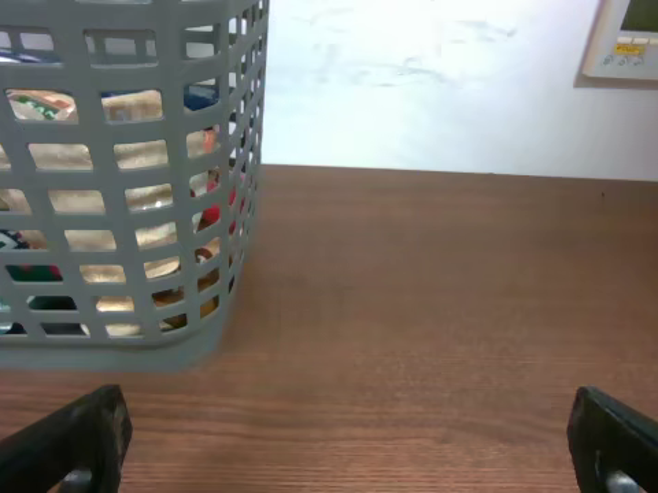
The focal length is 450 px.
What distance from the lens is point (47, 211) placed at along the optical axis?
0.685 ft

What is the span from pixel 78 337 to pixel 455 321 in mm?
270

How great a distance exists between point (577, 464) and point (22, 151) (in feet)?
0.732

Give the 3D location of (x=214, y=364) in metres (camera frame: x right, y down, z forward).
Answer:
(-0.080, 0.084, 0.317)

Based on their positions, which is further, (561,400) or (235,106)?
(561,400)

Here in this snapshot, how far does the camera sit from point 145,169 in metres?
0.204

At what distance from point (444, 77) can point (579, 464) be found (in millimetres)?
546

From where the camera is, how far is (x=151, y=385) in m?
0.301

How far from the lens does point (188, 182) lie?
22.0cm

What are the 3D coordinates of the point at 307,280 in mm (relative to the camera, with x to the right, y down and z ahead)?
(-19, 30, 403)

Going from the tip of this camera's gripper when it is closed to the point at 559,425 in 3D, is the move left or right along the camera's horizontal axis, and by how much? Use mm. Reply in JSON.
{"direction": "right", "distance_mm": 147}

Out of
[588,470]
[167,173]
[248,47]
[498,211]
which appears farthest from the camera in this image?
[498,211]

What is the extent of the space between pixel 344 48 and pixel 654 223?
43.6 cm

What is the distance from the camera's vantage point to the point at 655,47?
0.531 m

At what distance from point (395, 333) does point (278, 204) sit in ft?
0.777

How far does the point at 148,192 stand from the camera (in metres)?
0.222

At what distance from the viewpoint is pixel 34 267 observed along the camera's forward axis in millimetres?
239

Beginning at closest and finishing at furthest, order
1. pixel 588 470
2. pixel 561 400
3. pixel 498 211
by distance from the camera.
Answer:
pixel 588 470, pixel 561 400, pixel 498 211

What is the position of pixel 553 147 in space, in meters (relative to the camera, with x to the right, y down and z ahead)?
(0.316, -0.140, 0.609)

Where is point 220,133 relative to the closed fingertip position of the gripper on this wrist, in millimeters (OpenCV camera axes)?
(-59, -91, 131)

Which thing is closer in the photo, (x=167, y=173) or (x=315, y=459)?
(x=167, y=173)

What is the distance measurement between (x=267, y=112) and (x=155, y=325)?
0.388 meters

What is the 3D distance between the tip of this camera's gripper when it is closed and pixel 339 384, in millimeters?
220

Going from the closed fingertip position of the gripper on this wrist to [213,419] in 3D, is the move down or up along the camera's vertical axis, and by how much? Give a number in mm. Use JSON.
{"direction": "down", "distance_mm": 74}

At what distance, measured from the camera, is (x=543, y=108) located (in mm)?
580

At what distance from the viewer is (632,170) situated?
627 millimetres

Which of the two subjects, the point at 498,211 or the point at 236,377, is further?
the point at 498,211
